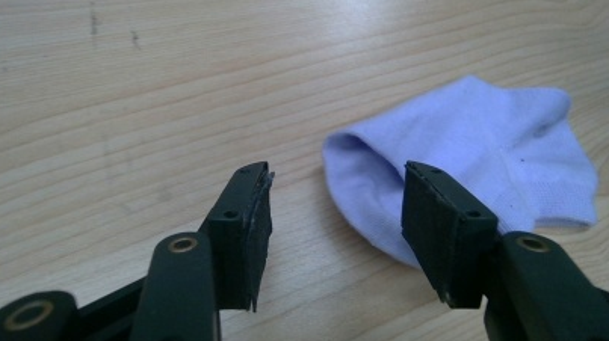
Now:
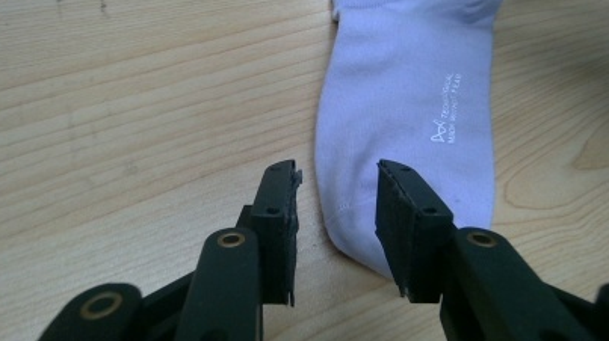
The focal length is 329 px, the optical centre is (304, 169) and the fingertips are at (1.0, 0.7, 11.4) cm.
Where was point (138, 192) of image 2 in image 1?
[172, 218]
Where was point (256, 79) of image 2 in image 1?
[281, 108]
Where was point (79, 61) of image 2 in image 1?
[113, 90]
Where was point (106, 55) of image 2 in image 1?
[138, 84]
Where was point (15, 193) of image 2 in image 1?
[55, 219]
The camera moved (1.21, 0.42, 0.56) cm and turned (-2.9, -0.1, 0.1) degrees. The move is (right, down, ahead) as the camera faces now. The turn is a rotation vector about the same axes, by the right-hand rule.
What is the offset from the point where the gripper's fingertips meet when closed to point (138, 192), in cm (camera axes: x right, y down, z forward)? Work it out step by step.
Match in image 1: (172, 218)
Lens distortion: small
Corrected for the turn = (172, 218) rotated by (2.9, 0.1, -0.1) degrees = (174, 201)
Shift in x = 174 − 138 = 36 px
Pixels from centre = 174 − 304 = -130 px
Depth = (focal length × move right − pixels from centre × move ahead) ÷ shift = (329 × 1.21 − (-130) × 0.56) ÷ 36 = (398.09 − (-72.8)) ÷ 36 = 470.89 ÷ 36 = 13.1 cm
Right of the camera = (x − centre x) × depth ÷ focal length = (138 − 304) × 13.1 ÷ 329 = -6.6 cm
Down from the camera = (y − centre y) × depth ÷ focal length = (192 − 169) × 13.1 ÷ 329 = 0.9 cm
From the fingertips = (right, down, depth) − fingertips = (-6.6, 0.9, 13.1) − (1.0, 0.7, 11.4) = (-7.6, 0.2, 1.7) cm
Between the fingers? no
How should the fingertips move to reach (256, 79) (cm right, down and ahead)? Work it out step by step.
Match in image 1: (281, 108)
Lens distortion: small
Corrected for the turn = (281, 108) rotated by (2.9, 0.1, -0.1) degrees = (281, 91)
Shift in x = 281 − 256 = 25 px
Pixels from centre = 281 − 304 = -23 px
Depth = (focal length × move right − pixels from centre × move ahead) ÷ shift = (329 × 1.21 − (-23) × 0.56) ÷ 25 = (398.09 − (-12.88)) ÷ 25 = 410.97 ÷ 25 = 16.4 cm
Right of the camera = (x − centre x) × depth ÷ focal length = (256 − 304) × 16.4 ÷ 329 = -2.4 cm
Down from the camera = (y − centre y) × depth ÷ focal length = (79 − 169) × 16.4 ÷ 329 = -4.5 cm
From the fingertips = (right, down, depth) − fingertips = (-2.4, -4.5, 16.4) − (1.0, 0.7, 11.4) = (-3.4, -5.2, 5.0) cm
Between the fingers? no
